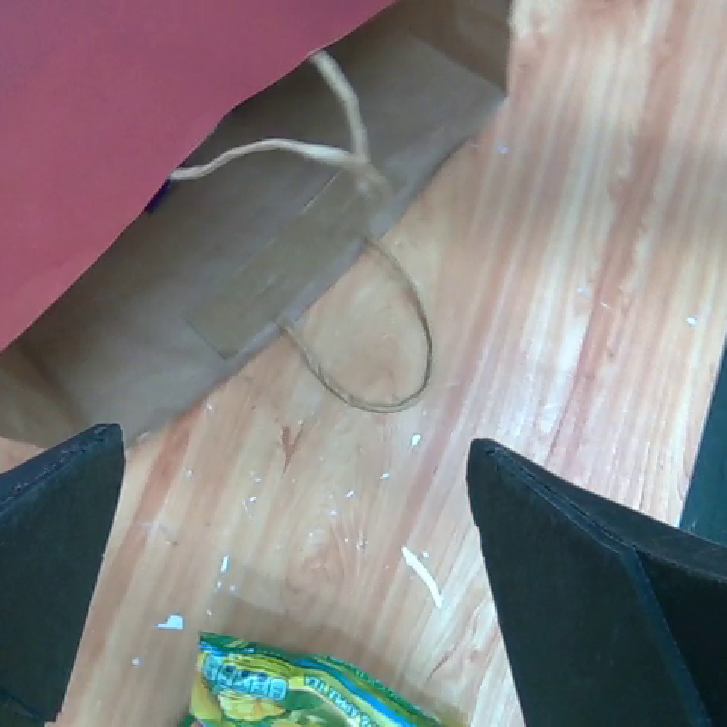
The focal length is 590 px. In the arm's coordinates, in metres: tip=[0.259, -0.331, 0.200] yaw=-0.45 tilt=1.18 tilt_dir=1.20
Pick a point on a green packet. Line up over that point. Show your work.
Green packet: at (258, 685)
Going straight down, the gripper lands at: (354, 502)
Error right in the image ≈ -0.041 m
Error up in the image ≈ -0.087 m
Image right, in the arm's axes = (cos(yaw), sin(yaw)) = (cos(-0.45), sin(-0.45)) = (0.900, -0.435)
Image up, in the arm's axes = (-sin(yaw), cos(yaw)) = (0.435, 0.900)
Move = error right × image right + error up × image up = -0.041 × (0.900, -0.435) + (-0.087) × (0.435, 0.900) = (-0.075, -0.060) m
Target = tip + move = (0.259, -0.331) + (-0.075, -0.060) = (0.184, -0.391) m
Length of the move = √((-0.075)² + (-0.060)²) = 0.096 m
Lined up before moving (within 0.02 m)? 0.096 ≥ 0.02, so no
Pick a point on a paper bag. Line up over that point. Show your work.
Paper bag: at (143, 321)
Going straight down, the gripper lands at: (354, 502)
Error right in the image ≈ -0.131 m
Error up in the image ≈ 0.108 m
Image right, in the arm's axes = (cos(yaw), sin(yaw)) = (cos(-0.45), sin(-0.45)) = (0.900, -0.435)
Image up, in the arm's axes = (-sin(yaw), cos(yaw)) = (0.435, 0.900)
Move = error right × image right + error up × image up = -0.131 × (0.900, -0.435) + 0.108 × (0.435, 0.900) = (-0.071, 0.154) m
Target = tip + move = (0.259, -0.331) + (-0.071, 0.154) = (0.188, -0.177) m
Length of the move = √((-0.071)² + 0.154²) = 0.170 m
Lined up before moving (within 0.02 m)? 0.170 ≥ 0.02, so no
